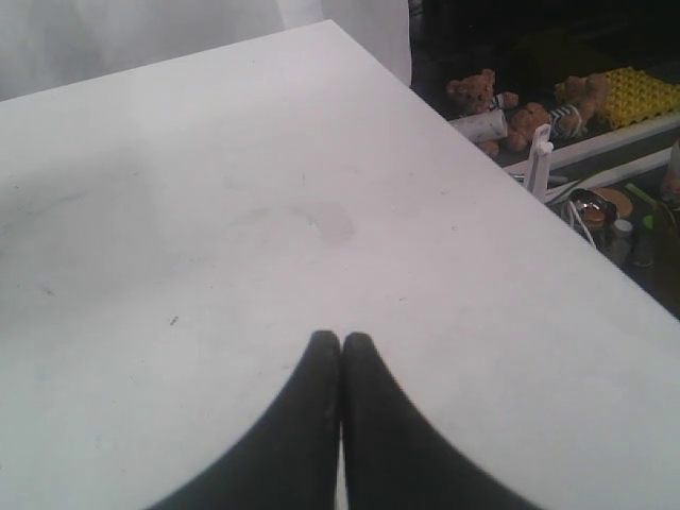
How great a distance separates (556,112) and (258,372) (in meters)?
1.629

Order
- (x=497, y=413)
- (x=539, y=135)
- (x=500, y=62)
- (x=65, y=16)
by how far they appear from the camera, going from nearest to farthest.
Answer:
(x=497, y=413), (x=65, y=16), (x=539, y=135), (x=500, y=62)

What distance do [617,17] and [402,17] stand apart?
1955 millimetres

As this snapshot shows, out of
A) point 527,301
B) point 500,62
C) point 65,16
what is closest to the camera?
point 527,301

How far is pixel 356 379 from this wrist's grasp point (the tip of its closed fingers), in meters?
0.027

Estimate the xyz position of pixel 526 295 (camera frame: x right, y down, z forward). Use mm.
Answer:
(112, 38, 314)

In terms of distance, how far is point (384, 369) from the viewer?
9.8cm

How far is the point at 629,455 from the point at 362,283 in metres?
0.167

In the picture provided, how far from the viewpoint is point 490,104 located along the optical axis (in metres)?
1.719

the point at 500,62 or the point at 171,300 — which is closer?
the point at 171,300

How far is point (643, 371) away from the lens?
0.269 metres

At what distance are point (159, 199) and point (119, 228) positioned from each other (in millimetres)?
42

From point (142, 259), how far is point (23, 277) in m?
0.086

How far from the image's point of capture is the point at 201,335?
32.1 centimetres

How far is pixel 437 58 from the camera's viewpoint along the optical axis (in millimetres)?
2102

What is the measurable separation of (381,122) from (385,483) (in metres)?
0.451

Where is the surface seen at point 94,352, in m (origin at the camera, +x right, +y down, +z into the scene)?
(-0.148, 0.073, 0.321)

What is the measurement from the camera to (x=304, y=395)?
0.088m

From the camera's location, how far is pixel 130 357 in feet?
1.033

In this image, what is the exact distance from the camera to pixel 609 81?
1795 mm

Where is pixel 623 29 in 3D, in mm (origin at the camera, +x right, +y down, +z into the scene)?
(1178, -843, 2188)

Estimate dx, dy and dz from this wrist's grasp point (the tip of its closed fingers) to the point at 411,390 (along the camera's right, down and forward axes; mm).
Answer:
(39, 51, 155)

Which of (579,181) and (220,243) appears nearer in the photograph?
(220,243)

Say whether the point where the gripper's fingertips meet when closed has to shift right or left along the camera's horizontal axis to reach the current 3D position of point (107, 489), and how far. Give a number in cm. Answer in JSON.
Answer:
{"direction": "left", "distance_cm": 11.1}

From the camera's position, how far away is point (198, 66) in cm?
64.9

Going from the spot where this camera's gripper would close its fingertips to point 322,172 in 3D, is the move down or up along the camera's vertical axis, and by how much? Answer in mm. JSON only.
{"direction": "up", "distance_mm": 83}

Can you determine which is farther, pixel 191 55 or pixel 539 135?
pixel 539 135
